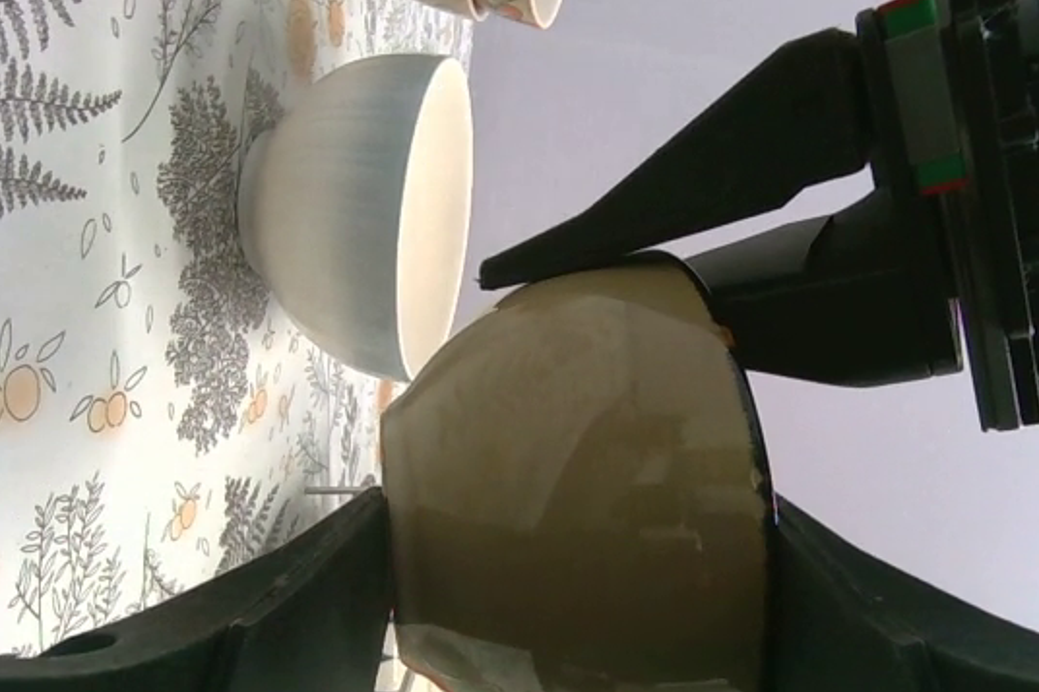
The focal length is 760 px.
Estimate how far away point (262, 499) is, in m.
0.318
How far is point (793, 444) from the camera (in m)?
0.717
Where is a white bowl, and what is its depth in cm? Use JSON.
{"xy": [355, 190], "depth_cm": 22.4}
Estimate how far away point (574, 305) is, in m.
0.131
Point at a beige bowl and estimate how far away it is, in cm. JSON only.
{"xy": [580, 491], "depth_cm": 11.8}
